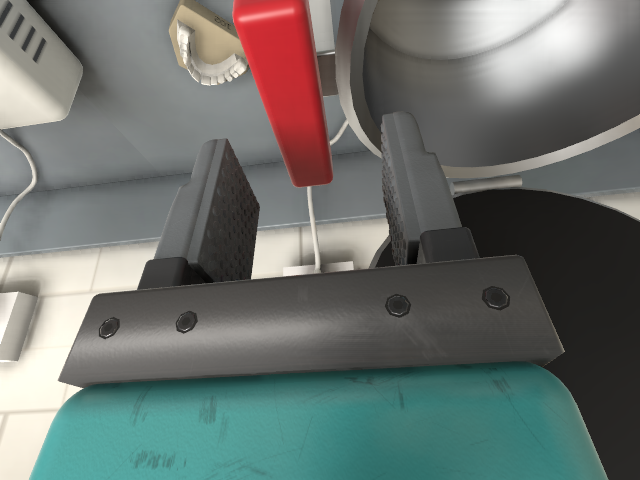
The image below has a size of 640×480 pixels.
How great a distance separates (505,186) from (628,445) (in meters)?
0.15

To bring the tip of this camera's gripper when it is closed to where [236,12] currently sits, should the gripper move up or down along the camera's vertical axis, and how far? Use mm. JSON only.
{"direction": "up", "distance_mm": 36}

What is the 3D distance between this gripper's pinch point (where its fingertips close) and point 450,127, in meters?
0.14

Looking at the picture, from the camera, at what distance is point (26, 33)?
10.50 inches

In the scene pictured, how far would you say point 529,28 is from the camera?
0.24 metres

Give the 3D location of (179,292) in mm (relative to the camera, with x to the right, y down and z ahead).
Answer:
(-31, 12, 73)

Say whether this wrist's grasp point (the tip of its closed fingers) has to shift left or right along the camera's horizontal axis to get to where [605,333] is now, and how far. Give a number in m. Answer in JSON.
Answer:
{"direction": "right", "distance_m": 0.144}

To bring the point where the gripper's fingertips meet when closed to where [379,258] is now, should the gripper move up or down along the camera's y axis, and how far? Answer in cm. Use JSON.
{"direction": "down", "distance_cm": 4.0}

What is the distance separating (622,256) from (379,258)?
133mm

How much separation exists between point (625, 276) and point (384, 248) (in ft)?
0.42

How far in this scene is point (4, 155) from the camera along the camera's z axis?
457mm

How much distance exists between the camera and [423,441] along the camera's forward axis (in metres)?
0.05

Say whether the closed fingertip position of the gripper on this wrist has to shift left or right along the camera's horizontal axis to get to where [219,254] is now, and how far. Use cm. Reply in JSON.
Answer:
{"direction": "left", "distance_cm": 2.7}

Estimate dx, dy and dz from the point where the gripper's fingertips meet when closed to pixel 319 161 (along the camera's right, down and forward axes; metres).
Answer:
(0.003, -0.007, 0.023)

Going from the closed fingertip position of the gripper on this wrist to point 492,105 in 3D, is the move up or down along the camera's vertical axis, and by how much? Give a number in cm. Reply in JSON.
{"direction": "up", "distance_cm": 6.7}

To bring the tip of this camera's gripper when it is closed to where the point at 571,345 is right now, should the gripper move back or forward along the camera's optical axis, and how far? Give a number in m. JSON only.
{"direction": "forward", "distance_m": 0.033}

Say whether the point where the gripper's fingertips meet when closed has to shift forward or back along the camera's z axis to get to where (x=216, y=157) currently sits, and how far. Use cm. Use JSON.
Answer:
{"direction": "back", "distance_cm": 1.8}

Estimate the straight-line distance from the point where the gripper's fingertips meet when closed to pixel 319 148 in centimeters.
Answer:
1.9

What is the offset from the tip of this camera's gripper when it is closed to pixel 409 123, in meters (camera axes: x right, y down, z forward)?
(0.031, -0.008, -0.025)

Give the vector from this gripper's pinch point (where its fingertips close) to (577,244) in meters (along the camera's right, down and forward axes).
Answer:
(0.152, 0.031, 0.063)
